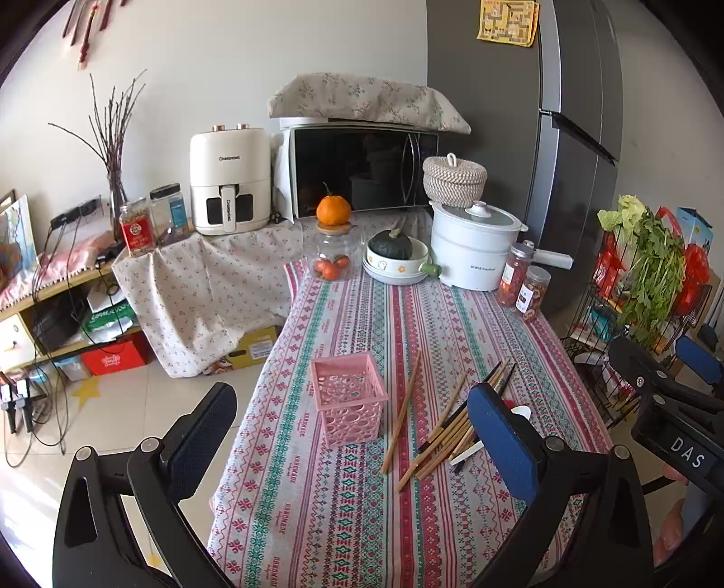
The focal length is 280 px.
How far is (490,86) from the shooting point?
62.6 cm

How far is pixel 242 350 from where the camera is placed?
2.637ft

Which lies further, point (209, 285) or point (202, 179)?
point (209, 285)

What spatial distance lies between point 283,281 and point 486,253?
575 millimetres

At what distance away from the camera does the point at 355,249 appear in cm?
70.8

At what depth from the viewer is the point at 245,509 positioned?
9.54 inches

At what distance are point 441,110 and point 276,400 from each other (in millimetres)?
857

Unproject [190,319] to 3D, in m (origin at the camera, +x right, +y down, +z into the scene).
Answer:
(-0.467, 0.040, 0.699)

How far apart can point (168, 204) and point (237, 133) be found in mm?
264

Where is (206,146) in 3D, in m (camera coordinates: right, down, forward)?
(-0.376, -0.407, 0.552)

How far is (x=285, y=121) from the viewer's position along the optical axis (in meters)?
0.660

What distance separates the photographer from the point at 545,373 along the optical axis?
424 millimetres

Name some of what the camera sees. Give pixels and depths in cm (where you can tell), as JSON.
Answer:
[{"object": "pink basket", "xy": [351, 400]}, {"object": "single wooden chopstick", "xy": [402, 414], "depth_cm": 37.4}, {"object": "microwave", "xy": [358, 174], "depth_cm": 71.3}, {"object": "cream air fryer", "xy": [230, 181], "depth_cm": 61.7}, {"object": "shelf", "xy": [26, 304]}, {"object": "table", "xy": [362, 520], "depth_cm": 24.7}]

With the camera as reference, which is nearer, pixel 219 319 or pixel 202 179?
pixel 202 179

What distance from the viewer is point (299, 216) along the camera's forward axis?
27.74 inches

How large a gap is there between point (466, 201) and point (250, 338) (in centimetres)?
71.5

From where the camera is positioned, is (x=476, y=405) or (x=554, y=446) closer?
(x=554, y=446)

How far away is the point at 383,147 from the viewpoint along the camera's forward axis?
0.693 m
